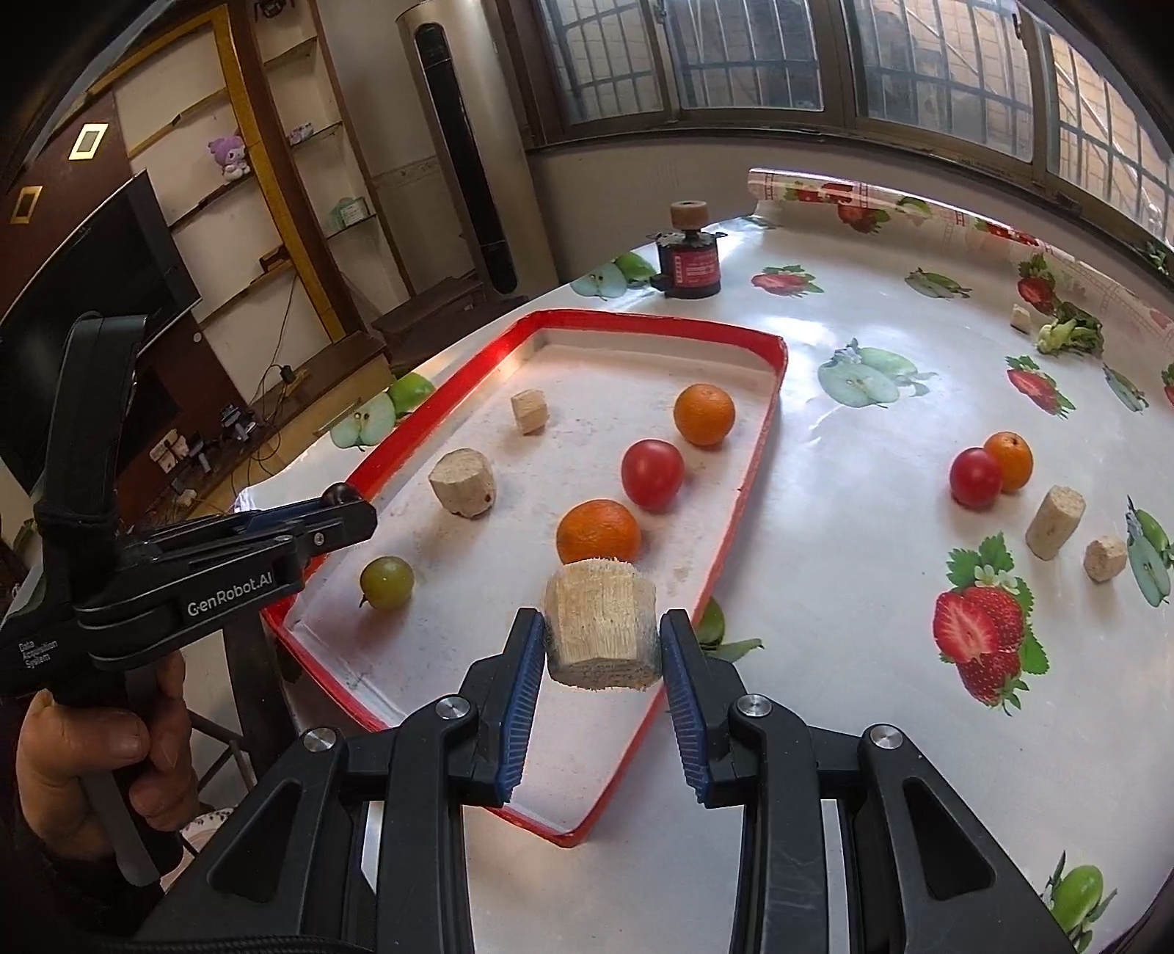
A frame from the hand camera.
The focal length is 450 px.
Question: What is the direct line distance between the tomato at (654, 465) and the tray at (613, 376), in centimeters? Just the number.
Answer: 12.3

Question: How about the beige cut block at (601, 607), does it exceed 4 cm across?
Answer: no

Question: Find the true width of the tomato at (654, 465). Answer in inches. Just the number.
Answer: 1.2

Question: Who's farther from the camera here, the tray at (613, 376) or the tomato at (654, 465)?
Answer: tray

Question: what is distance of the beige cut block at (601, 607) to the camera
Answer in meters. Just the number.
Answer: 0.113

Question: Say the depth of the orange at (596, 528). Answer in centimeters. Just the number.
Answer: 18.6

